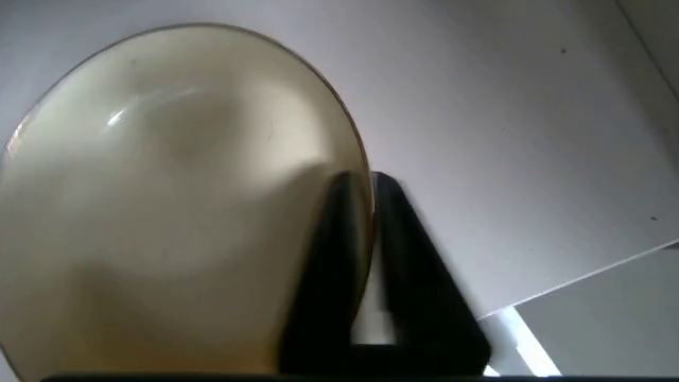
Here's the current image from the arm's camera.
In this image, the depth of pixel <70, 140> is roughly 16 cm.
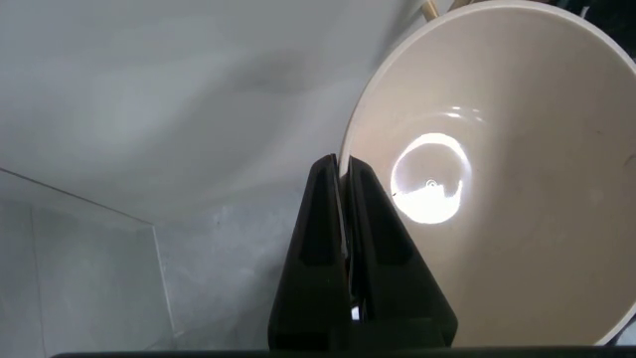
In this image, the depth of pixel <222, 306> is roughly 67 cm.
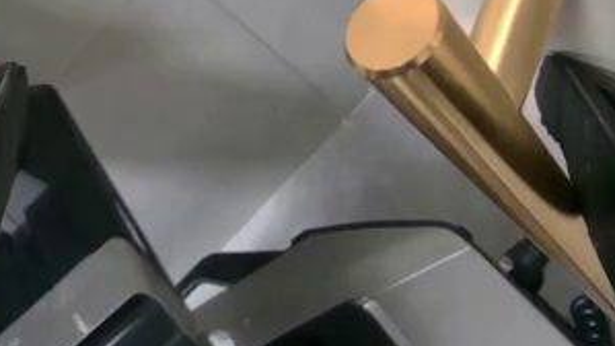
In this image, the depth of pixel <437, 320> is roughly 75 cm.
